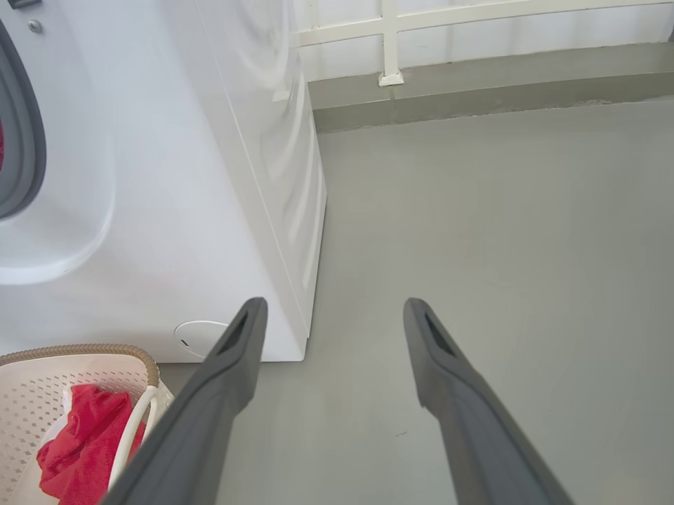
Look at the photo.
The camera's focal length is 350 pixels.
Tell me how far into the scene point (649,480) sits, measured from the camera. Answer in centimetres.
34.8 cm, roughly.
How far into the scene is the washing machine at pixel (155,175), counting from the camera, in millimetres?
284 mm from the camera.
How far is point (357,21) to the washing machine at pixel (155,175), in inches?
39.5 in or so.
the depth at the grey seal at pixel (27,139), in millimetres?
Maybe 285 mm.
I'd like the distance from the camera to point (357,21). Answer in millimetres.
Close to 1054 mm.
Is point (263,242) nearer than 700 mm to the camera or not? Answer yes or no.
Yes.
